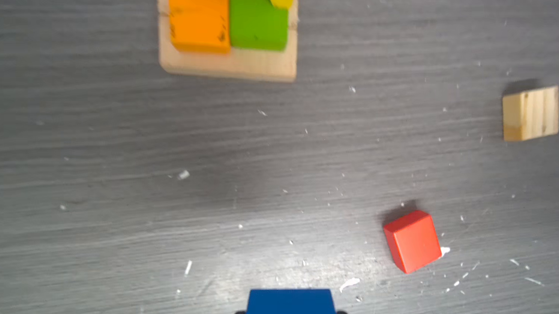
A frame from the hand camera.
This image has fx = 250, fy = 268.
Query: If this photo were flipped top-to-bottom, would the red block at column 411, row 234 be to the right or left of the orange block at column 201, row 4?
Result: right
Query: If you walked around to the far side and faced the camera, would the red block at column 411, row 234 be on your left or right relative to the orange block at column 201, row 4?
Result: left
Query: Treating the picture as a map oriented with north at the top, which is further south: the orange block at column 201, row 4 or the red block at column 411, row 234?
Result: the red block
